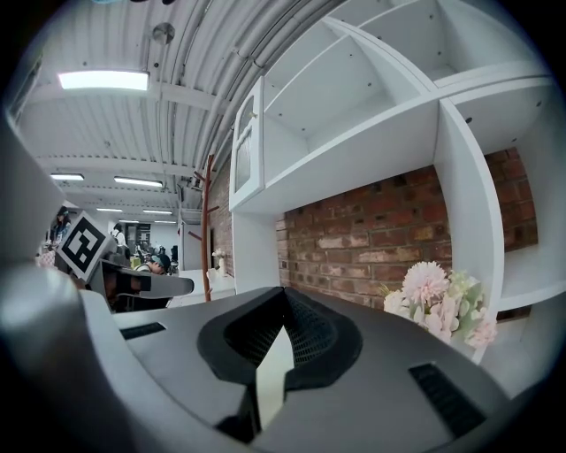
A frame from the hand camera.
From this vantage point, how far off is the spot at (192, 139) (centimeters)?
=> 187.1 cm
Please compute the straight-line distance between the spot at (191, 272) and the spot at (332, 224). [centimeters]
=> 194.6 cm
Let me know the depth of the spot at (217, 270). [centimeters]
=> 182.0 cm
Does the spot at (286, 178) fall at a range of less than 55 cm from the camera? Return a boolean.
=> True
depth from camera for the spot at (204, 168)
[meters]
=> 2.221 m
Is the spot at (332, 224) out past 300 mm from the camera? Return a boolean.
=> True
